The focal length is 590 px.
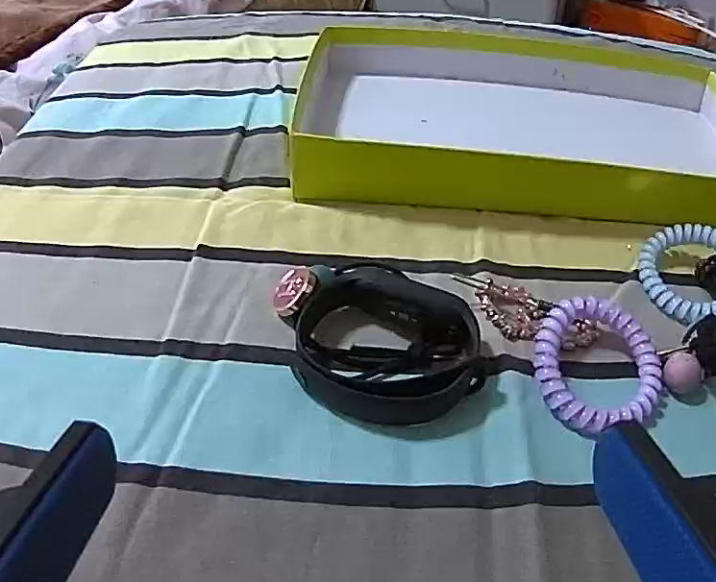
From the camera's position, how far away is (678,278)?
0.794 feet

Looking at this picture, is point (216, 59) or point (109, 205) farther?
point (216, 59)

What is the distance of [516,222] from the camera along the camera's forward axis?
26.6 centimetres

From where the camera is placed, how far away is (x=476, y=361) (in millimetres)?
189

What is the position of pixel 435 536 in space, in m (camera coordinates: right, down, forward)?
(0.023, 0.071, 0.161)

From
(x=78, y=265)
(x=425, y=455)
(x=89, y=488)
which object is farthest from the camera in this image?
(x=78, y=265)

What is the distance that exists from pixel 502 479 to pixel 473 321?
5.6 centimetres

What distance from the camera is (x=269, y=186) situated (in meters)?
0.277

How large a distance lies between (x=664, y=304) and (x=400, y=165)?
129mm

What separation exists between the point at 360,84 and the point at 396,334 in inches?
8.05

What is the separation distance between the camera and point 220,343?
0.210 metres

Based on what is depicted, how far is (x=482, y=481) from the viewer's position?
17.4 cm

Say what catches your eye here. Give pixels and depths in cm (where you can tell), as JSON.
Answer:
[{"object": "pink ball", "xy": [684, 375], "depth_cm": 19.0}, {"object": "lime-green open box", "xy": [544, 173], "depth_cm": 24.9}, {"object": "purple coil hair tie", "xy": [596, 362]}, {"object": "striped cloth", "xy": [264, 556], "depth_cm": 15.5}, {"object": "black watch band", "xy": [382, 350]}, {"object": "blue coil hair tie", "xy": [692, 273]}]

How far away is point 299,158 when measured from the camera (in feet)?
0.836

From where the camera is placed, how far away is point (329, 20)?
450 millimetres

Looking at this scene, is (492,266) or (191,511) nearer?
(191,511)

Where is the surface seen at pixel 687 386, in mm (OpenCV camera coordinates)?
(120, 36, 191)

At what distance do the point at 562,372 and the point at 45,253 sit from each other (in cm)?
22.3
